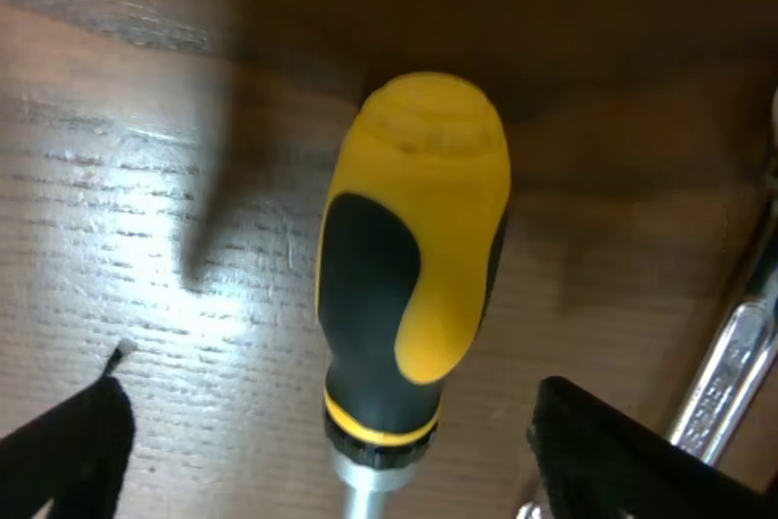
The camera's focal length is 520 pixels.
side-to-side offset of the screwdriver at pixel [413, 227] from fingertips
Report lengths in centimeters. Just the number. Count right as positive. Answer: 1.2
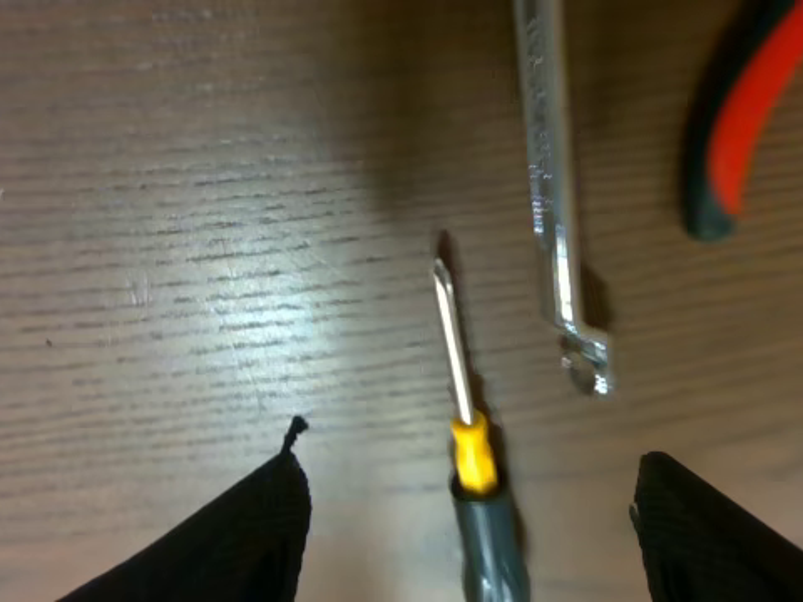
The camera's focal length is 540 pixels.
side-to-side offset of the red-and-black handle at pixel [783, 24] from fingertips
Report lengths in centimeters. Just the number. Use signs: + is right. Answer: 6.6
